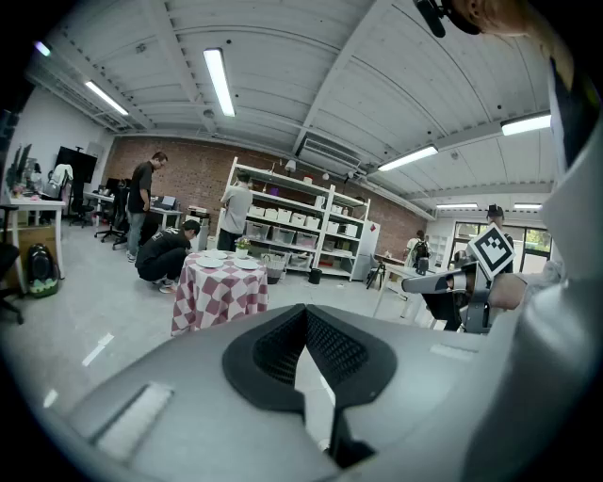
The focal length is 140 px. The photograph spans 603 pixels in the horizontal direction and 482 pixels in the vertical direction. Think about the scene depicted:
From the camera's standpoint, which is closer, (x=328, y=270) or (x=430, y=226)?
(x=328, y=270)

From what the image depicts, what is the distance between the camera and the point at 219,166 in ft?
8.94

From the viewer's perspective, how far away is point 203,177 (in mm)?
2648

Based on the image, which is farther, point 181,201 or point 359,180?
point 359,180

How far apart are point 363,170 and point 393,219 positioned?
2.02 meters

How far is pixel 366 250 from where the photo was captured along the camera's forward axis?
3.25 meters

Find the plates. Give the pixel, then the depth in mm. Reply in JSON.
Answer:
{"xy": [208, 263], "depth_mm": 683}

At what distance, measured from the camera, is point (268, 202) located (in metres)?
3.06

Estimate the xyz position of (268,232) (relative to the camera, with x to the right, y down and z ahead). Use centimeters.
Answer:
(-68.0, -12.5, 268.2)

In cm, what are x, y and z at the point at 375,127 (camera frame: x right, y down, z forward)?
(118.3, -183.1, 184.1)

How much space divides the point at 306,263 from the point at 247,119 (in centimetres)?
314.5

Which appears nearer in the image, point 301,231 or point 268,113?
point 268,113

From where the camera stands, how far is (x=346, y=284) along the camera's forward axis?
2.91 m

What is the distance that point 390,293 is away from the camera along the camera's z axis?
2867 mm

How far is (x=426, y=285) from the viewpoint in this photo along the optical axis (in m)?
0.17

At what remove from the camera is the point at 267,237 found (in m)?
2.68

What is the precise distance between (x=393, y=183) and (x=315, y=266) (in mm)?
3344

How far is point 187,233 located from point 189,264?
106.4 cm
